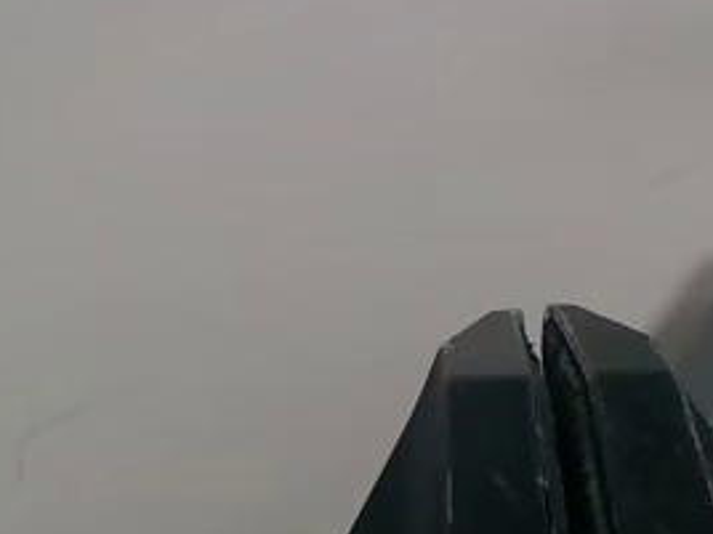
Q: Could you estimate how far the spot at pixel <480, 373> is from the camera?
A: That's 7.9 centimeters.
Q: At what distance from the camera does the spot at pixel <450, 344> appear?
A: That's 8.5 centimeters.
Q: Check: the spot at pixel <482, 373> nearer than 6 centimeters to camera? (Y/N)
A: N
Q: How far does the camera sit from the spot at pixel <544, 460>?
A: It's roughly 7.2 centimeters from the lens.
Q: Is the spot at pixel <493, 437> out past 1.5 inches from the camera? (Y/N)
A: Y
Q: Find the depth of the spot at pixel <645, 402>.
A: Roughly 7.3 centimeters from the viewpoint.
